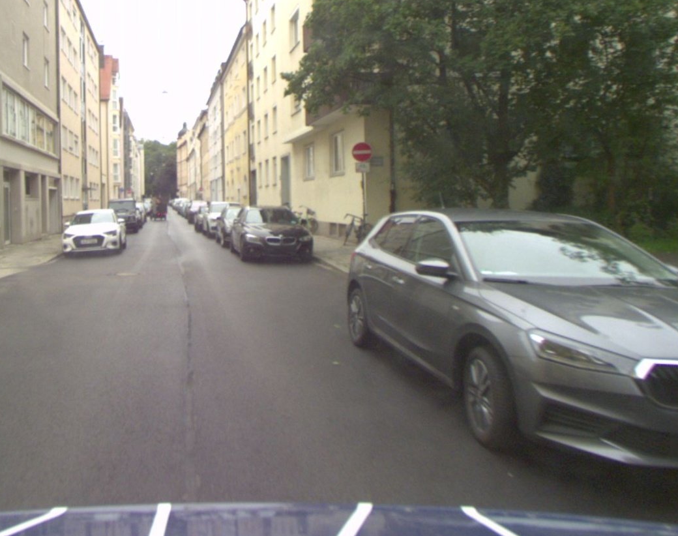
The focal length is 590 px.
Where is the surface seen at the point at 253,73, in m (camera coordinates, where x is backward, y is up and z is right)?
(-38.48, 12.83, -5.71)

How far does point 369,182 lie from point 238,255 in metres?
4.61

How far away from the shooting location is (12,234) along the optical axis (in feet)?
65.1

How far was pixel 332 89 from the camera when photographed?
16.1m

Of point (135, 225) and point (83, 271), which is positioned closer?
point (83, 271)

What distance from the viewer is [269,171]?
115 feet

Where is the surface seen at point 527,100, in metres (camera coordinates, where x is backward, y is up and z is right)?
(-16.19, 4.17, 4.35)

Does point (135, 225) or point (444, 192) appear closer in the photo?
point (444, 192)

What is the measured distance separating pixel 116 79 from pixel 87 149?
98.6ft

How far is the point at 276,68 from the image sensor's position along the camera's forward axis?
106ft

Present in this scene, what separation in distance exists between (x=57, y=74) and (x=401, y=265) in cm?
2770

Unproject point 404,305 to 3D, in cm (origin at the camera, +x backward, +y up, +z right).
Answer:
(-520, -29, 45)

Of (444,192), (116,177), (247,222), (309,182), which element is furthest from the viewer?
(116,177)

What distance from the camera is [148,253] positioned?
18.2 metres

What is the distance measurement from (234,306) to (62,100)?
24.8m

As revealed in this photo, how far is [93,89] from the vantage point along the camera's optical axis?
41553 millimetres

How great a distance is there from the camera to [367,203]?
19078mm

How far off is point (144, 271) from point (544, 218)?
10116 millimetres

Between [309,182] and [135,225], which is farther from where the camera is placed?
[135,225]

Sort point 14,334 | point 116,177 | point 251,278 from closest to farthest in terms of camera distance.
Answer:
point 14,334, point 251,278, point 116,177

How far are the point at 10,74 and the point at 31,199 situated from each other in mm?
6051

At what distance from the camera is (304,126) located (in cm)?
2414

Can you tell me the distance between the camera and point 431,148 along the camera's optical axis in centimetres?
1500
